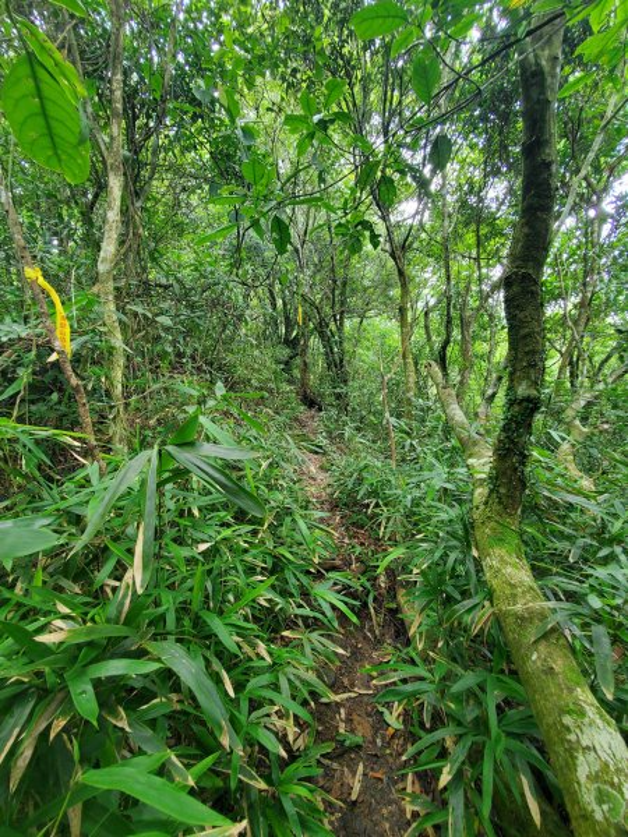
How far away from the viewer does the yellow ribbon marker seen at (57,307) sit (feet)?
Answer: 2.9 feet
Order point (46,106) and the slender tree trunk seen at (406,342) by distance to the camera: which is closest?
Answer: point (46,106)
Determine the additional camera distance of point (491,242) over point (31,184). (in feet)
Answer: 4.9 feet
